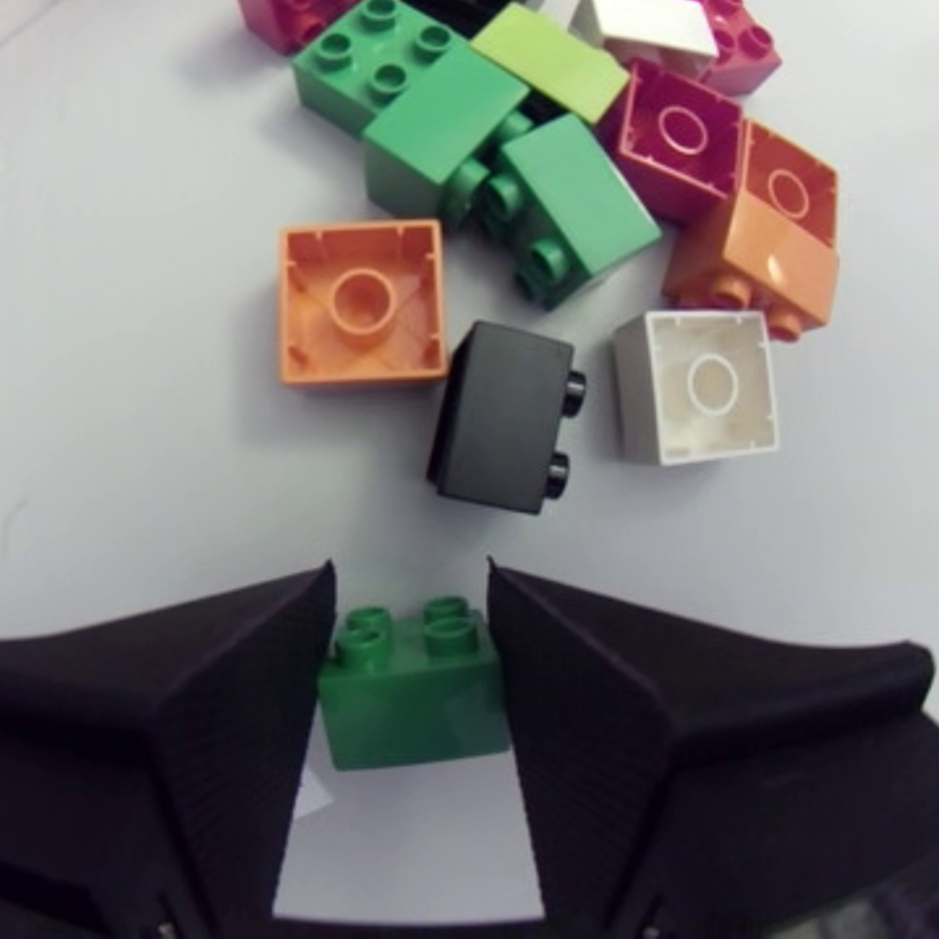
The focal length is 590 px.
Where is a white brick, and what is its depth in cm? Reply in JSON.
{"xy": [697, 385], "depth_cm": 11.6}
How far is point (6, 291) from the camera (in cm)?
13.1
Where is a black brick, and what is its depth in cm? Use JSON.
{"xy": [500, 414], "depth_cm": 10.3}
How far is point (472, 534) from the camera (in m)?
0.133
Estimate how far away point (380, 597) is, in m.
0.132
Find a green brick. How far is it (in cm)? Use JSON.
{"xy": [414, 694], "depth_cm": 9.4}
